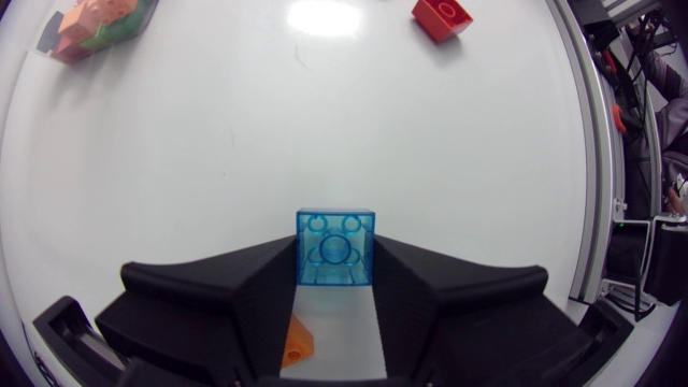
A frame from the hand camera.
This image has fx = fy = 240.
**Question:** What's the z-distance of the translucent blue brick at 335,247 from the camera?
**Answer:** 0.102 metres

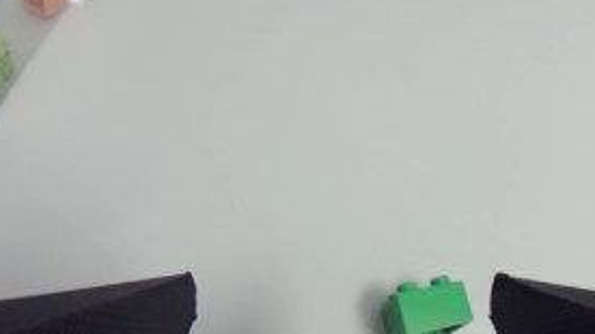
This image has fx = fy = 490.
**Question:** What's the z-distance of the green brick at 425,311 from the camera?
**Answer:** 0.194 metres

